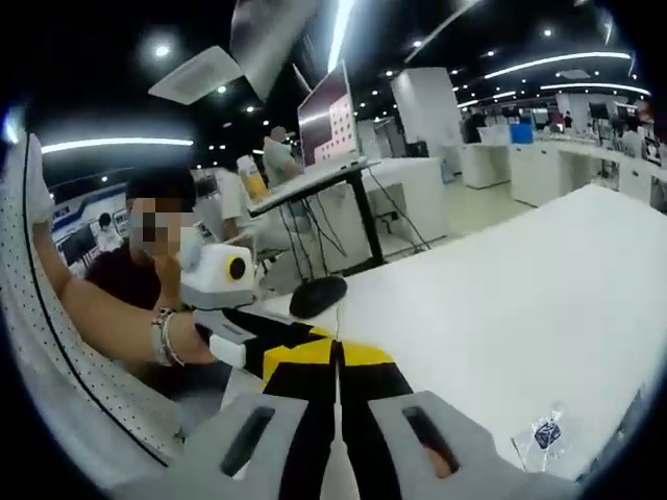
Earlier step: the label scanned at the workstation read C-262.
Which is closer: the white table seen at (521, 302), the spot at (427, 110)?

the white table seen at (521, 302)

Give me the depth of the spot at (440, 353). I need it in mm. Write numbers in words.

one hundred ninety-seven millimetres

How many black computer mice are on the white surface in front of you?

One

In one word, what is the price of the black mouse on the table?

Can't tell; the photo doesn't show its price.

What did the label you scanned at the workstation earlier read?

The label read C-262.

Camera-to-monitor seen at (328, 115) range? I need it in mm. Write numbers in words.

four hundred ninety millimetres

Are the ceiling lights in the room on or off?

They are on

